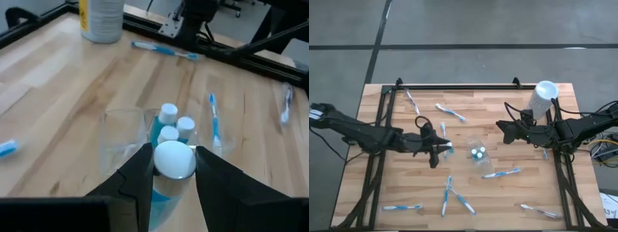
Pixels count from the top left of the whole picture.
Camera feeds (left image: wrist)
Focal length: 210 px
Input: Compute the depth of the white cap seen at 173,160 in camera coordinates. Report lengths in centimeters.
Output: Its depth is about 10.0 cm.
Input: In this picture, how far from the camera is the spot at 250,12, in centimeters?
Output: I'd say 355.7 cm.
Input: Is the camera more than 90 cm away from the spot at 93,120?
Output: no
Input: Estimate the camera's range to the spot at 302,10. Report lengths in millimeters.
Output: 770 mm, roughly.
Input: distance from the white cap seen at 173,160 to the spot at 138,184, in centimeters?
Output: Just about 3.7 cm.
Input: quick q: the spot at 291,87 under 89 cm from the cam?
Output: yes
